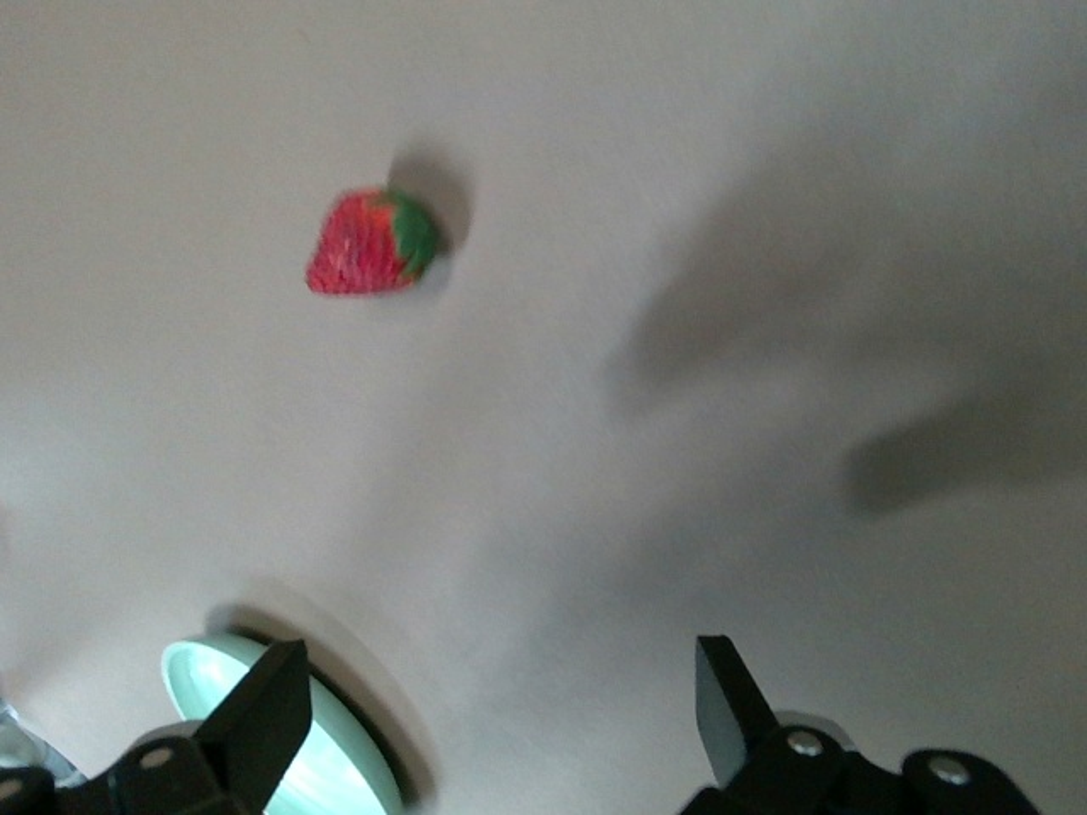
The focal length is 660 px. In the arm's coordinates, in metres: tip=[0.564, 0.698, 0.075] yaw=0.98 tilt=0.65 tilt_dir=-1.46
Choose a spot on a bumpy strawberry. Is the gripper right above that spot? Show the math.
Bumpy strawberry: pixel (379, 236)
Where the gripper would land: (617, 500)
Error right in the image ≈ -0.070 m
Error up in the image ≈ 0.083 m
Image right, in the arm's axes = (cos(yaw), sin(yaw)) = (cos(0.98), sin(0.98)) = (0.557, 0.830)
Image up, in the arm's axes = (-sin(yaw), cos(yaw)) = (-0.830, 0.557)
Move = error right × image right + error up × image up = -0.070 × (0.557, 0.830) + 0.083 × (-0.830, 0.557) = (-0.108, -0.012) m
New position = tip + move = (0.564, 0.698) + (-0.108, -0.012) = (0.456, 0.686) m
Distance to move = √((-0.108)² + (-0.012)²) = 0.109 m
Lined up (within 0.02 m)? 0.109 ≥ 0.02, so no
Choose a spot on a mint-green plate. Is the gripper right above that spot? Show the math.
Mint-green plate: pixel (337, 776)
Where the gripper would land: (617, 500)
Error right in the image ≈ -0.173 m
Error up in the image ≈ -0.271 m
Image right, in the arm's axes = (cos(yaw), sin(yaw)) = (cos(0.98), sin(0.98)) = (0.557, 0.830)
Image up, in the arm's axes = (-sin(yaw), cos(yaw)) = (-0.830, 0.557)
Move = error right × image right + error up × image up = -0.173 × (0.557, 0.830) + (-0.271) × (-0.830, 0.557) = (0.129, -0.295) m
New position = tip + move = (0.564, 0.698) + (0.129, -0.295) = (0.693, 0.403) m
Distance to move = √(0.129² + (-0.295)²) = 0.322 m
Lined up (within 0.02 m)? 0.322 ≥ 0.02, so no
